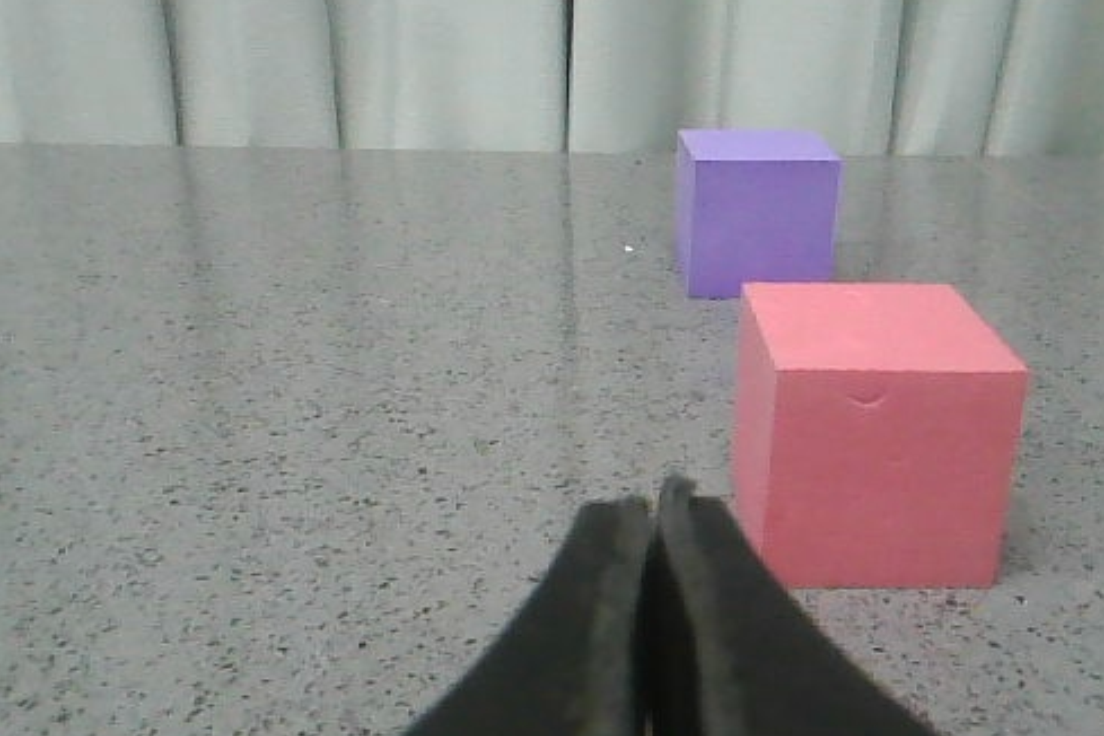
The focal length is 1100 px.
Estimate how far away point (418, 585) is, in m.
0.27
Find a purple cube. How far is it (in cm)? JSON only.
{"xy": [755, 186], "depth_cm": 45.4}
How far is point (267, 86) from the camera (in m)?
0.69
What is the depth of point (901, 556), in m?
0.28
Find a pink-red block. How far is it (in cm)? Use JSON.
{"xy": [881, 398], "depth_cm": 25.8}
